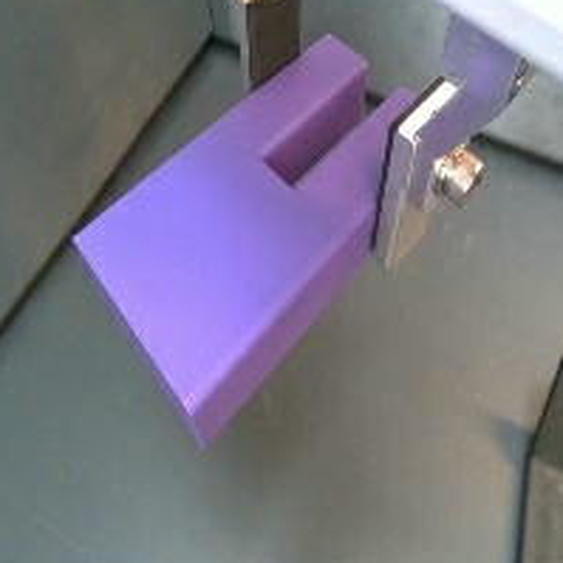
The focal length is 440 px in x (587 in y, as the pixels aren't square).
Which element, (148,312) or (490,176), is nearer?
(148,312)

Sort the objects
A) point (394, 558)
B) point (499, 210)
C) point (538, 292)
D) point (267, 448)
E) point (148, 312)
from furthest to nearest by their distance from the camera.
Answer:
point (499, 210) → point (538, 292) → point (267, 448) → point (394, 558) → point (148, 312)

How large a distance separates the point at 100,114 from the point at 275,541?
203 mm

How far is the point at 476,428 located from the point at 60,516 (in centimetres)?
18.5

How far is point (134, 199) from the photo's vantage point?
0.14 meters

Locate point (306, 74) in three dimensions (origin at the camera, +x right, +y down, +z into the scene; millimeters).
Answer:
(10, -58, 162)

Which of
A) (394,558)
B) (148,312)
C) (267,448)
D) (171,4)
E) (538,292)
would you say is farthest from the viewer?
(171,4)

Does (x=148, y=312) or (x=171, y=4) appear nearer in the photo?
(x=148, y=312)

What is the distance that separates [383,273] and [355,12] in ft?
0.47

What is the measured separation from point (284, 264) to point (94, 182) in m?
0.18

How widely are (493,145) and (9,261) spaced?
0.946ft

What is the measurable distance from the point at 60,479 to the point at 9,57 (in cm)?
16.3

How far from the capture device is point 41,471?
0.20 metres

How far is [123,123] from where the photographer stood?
27.3cm

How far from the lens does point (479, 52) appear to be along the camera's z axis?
3.91 inches

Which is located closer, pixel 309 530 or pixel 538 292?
pixel 309 530

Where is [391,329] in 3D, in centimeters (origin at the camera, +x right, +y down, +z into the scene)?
(5.7, 1.8, 22.6)

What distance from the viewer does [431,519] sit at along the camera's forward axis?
0.19m

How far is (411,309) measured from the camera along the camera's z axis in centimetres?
23.1

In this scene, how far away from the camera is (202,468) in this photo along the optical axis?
199mm

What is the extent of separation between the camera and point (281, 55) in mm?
162

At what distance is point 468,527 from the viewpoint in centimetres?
18.5

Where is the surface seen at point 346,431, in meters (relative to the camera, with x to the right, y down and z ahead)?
(0.030, 0.051, 0.204)
